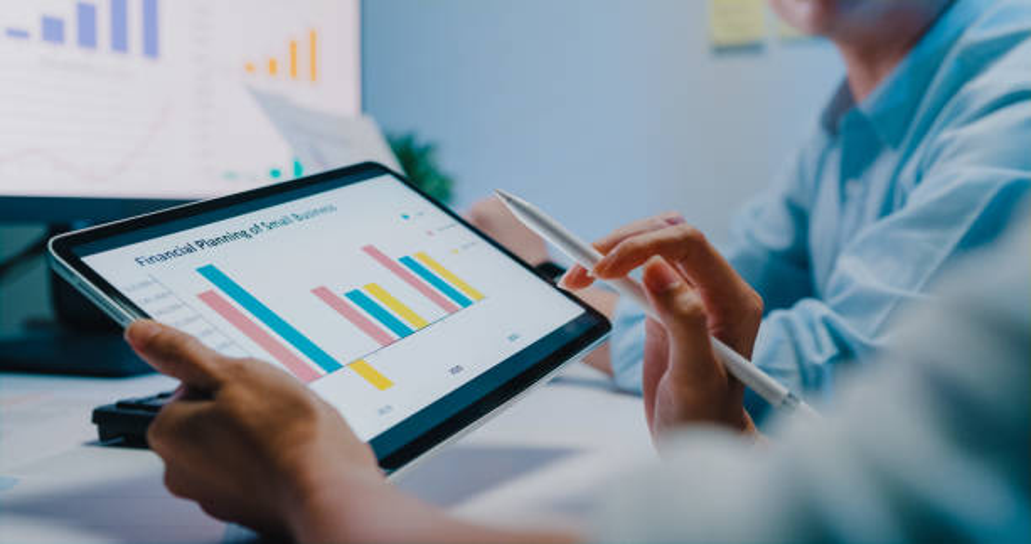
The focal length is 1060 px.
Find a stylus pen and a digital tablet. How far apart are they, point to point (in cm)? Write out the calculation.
Stylus pen: at (642, 300), depth ≈ 45.5 cm
Digital tablet: at (344, 300), depth ≈ 44.2 cm
Offset across the image ≈ 12.6 cm
Depth offset = 45.5 − 44.2 = 1.3 cm
Straight-line distance = √(offset across the image² + depth offset²) = √(12.6² + 1.3²) = 12.7 cm
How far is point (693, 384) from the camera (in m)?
0.47
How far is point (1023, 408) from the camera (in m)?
0.24
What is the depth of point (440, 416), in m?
0.41
